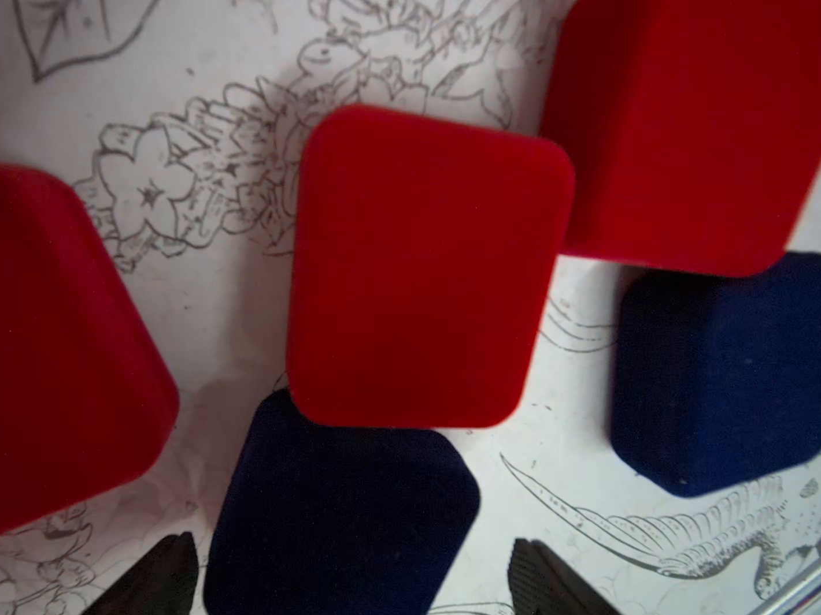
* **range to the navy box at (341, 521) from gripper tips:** 1.5 cm
